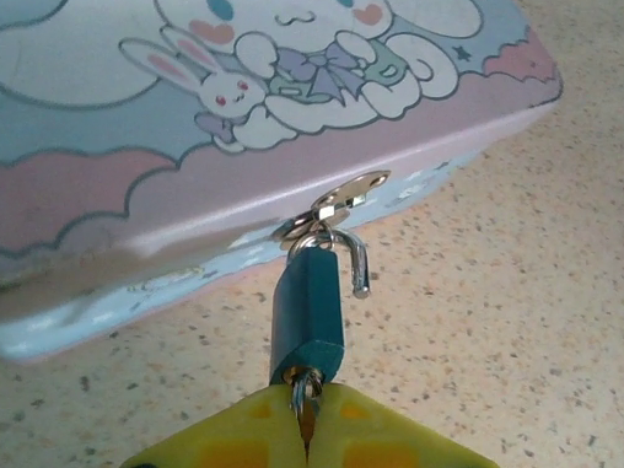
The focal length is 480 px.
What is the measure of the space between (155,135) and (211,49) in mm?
25

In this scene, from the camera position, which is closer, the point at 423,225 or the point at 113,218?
the point at 113,218

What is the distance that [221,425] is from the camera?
7.4 centimetres

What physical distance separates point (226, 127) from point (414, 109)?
47mm

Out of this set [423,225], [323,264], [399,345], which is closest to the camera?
[323,264]

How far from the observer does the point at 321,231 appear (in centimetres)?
12.0

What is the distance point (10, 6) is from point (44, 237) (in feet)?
0.150

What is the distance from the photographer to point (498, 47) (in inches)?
5.47

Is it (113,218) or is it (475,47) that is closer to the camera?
(113,218)

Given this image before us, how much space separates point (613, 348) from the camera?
21.6cm

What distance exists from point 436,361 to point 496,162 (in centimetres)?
11.1

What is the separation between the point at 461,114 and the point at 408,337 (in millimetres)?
88

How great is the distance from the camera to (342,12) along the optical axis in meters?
0.118

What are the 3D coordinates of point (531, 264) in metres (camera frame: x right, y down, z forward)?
(0.099, 0.014, 0.218)

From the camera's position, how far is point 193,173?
86mm

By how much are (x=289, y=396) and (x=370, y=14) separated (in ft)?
0.311

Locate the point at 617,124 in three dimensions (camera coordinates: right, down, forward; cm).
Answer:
(18.8, -6.7, 29.7)

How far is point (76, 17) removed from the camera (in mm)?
89

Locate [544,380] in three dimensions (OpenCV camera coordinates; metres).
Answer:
(0.094, 0.059, 0.194)

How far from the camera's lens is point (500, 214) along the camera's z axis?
22.3 cm

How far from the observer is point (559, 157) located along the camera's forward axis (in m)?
0.259

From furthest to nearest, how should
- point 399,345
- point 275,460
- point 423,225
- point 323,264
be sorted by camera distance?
point 423,225, point 399,345, point 323,264, point 275,460

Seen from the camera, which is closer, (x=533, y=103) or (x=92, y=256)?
(x=92, y=256)
